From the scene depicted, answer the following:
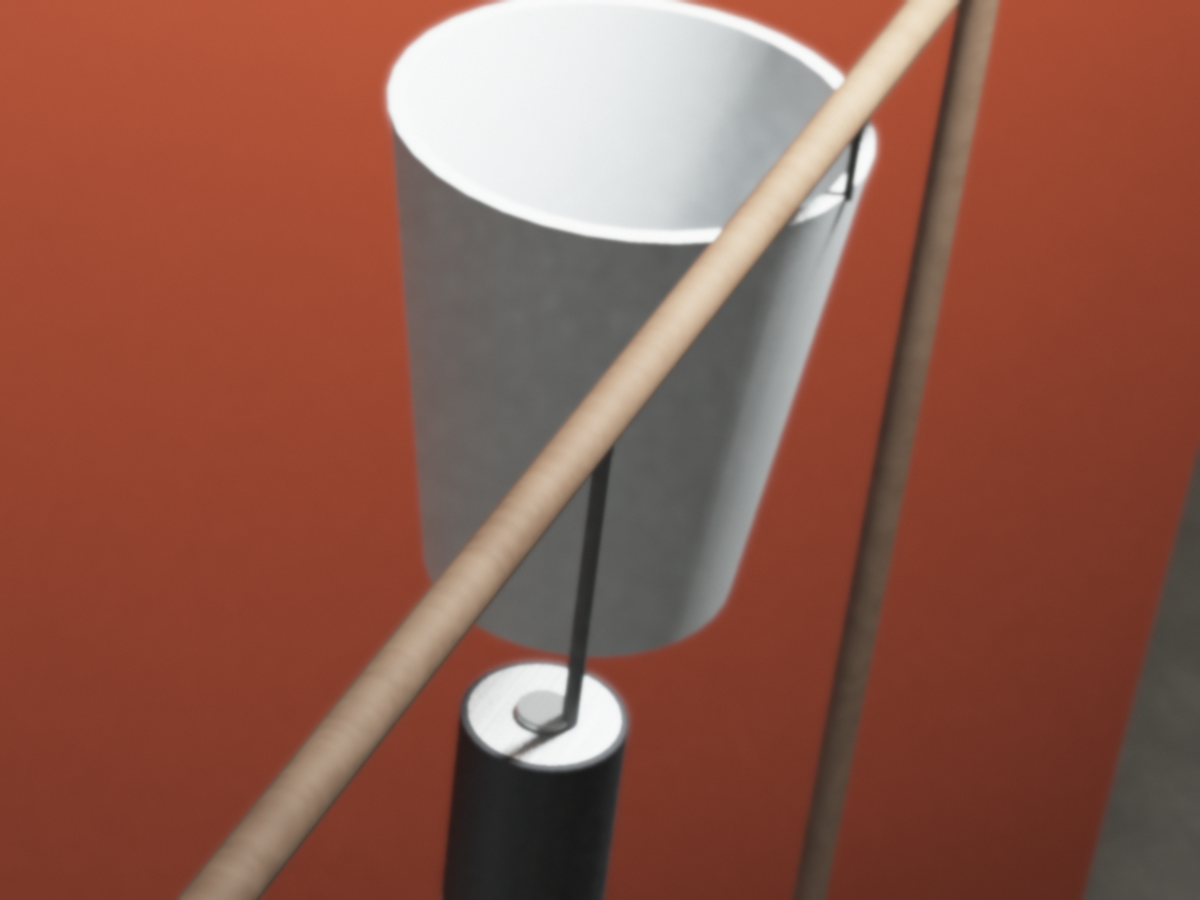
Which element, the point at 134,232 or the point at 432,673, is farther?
the point at 134,232

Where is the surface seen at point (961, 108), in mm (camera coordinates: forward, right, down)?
(631, 68, -65)

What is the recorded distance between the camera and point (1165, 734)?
2.173 metres

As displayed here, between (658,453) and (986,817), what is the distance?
1.754 ft

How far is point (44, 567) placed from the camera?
0.879 metres

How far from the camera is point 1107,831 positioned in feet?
6.853

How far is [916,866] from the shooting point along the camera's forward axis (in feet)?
3.591

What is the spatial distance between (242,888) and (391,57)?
0.470m

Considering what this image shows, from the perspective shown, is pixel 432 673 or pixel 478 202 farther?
pixel 478 202

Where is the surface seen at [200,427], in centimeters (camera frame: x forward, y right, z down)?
(87.3, -10.5, -0.6)

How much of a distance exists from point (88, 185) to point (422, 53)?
23.9cm

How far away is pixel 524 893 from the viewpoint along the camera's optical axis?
1.684 ft

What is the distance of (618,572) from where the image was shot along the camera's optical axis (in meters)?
0.605

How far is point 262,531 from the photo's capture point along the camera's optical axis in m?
0.902

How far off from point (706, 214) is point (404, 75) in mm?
74

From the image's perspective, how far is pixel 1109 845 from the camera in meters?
2.078

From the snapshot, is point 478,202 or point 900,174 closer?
point 478,202
